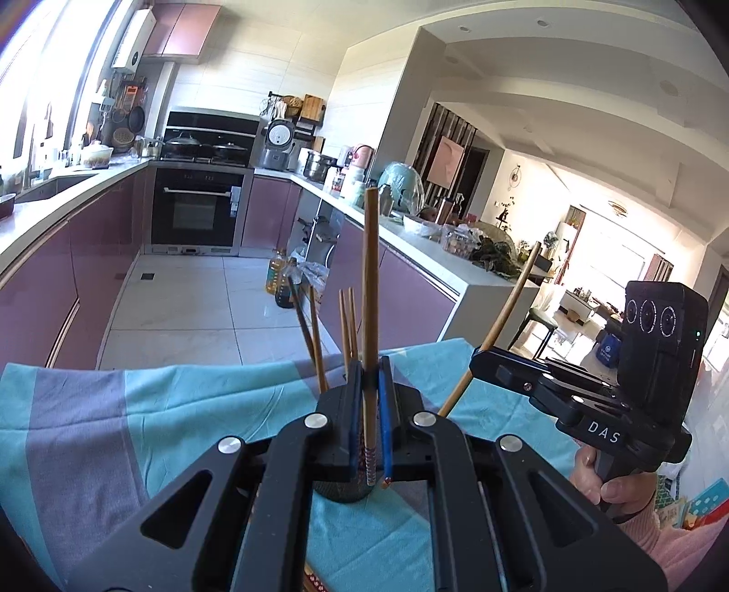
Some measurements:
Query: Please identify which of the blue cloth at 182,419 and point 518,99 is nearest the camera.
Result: blue cloth at 182,419
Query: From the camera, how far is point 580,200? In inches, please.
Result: 163.2
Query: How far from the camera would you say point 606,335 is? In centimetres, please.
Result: 259.2
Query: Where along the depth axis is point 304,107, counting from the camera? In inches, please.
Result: 90.4
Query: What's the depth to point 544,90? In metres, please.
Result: 1.504
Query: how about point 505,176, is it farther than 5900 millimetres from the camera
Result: No.
